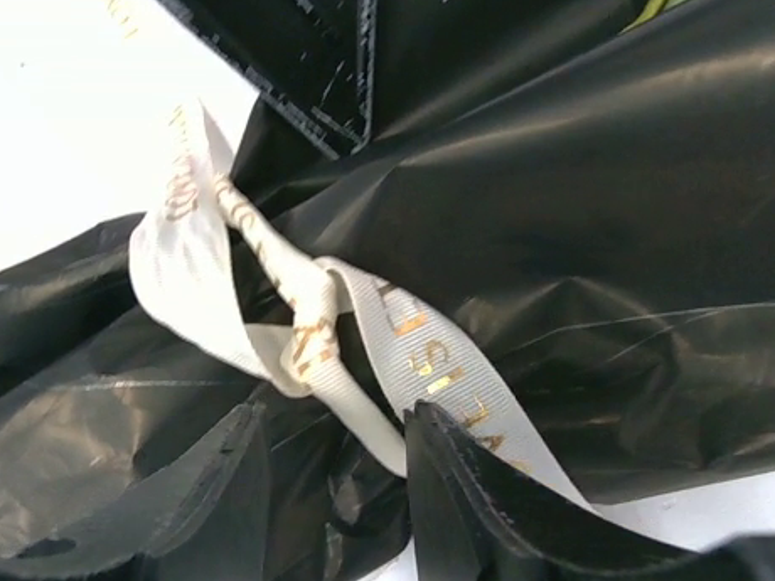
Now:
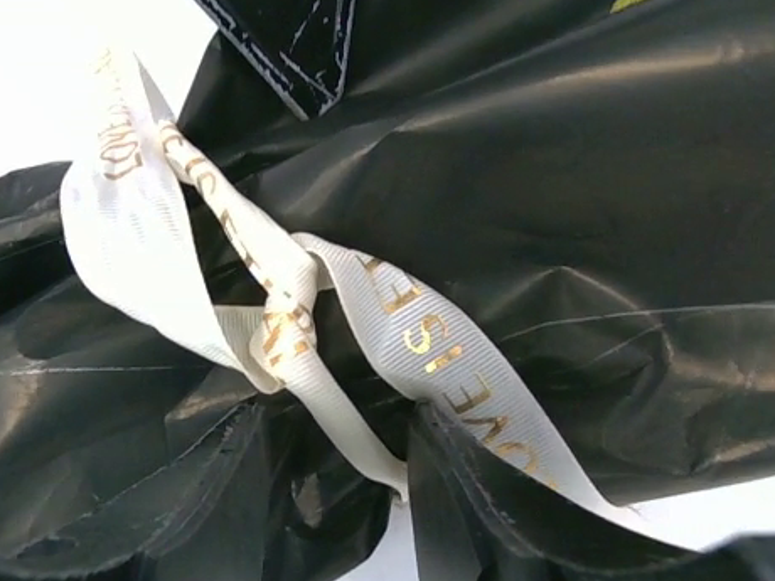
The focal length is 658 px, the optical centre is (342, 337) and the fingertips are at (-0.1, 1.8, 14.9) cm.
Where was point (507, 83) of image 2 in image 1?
[502, 113]
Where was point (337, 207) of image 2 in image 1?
[358, 235]
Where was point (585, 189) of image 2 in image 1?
[581, 201]
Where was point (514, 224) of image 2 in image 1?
[521, 241]
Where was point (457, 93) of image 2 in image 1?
[458, 127]
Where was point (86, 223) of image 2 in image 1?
[147, 257]
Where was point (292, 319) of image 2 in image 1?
[316, 331]
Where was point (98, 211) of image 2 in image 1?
[158, 246]
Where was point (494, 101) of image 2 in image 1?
[491, 130]
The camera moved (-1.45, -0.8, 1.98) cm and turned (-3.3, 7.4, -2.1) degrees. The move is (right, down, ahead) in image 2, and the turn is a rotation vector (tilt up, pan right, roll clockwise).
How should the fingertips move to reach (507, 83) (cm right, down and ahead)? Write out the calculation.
Match in image 1: (502, 113)
Lens distortion: small
With the camera's turn undone = (502, 113) rotated by (3.3, -7.4, 2.1) degrees = (425, 80)
Shift in x = 425 - 507 = -82 px
Pixels from centre = 425 - 342 = 83 px
Depth = (focal length * move right - pixels from centre * move ahead) / shift = (658 * (-1.45) - 83 * 1.98) / (-82) = (-954.1 - 164.34) / (-82) = -1118.44 / (-82) = 13.6 cm
Right of the camera = (x - centre x) * depth / focal length = (507 - 342) * 13.6 / 658 = 3.4 cm
Down from the camera = (y - centre y) * depth / focal length = (83 - 337) * 13.6 / 658 = -5.2 cm
From the fingertips = (right, down, depth) - fingertips = (3.4, -5.2, 13.6) - (-0.1, 1.8, 14.9) = (3.5, -7.0, -1.3) cm
Between the fingers? no
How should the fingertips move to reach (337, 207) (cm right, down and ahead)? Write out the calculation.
Match in image 1: (358, 235)
Lens distortion: small
With the camera's turn undone = (358, 235) rotated by (3.3, -7.4, 2.1) degrees = (277, 194)
Shift in x = 277 - 337 = -60 px
Pixels from centre = 277 - 342 = -65 px
Depth = (focal length * move right - pixels from centre * move ahead) / shift = (658 * (-1.45) - (-65) * 1.98) / (-60) = (-954.1 - (-128.7)) / (-60) = -825.4 / (-60) = 13.8 cm
Right of the camera = (x - centre x) * depth / focal length = (337 - 342) * 13.8 / 658 = -0.1 cm
Down from the camera = (y - centre y) * depth / focal length = (207 - 337) * 13.8 / 658 = -2.7 cm
From the fingertips = (right, down, depth) - fingertips = (-0.1, -2.7, 13.8) - (-0.1, 1.8, 14.9) = (0.0, -4.5, -1.1) cm
Between the fingers? no
